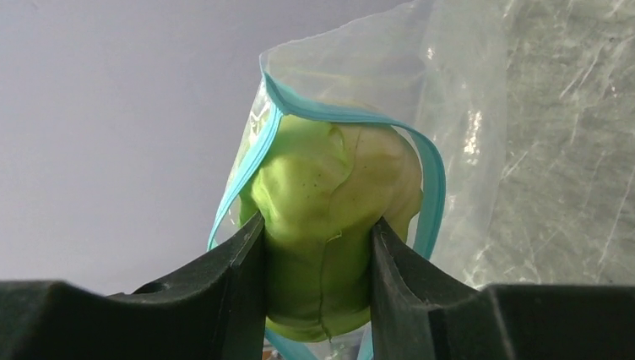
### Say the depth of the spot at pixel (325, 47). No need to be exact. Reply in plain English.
It's roughly 47 centimeters from the lens.

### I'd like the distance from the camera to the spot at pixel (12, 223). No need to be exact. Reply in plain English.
I'd say 55 centimeters.

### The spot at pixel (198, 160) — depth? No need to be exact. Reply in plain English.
54 centimeters from the camera.

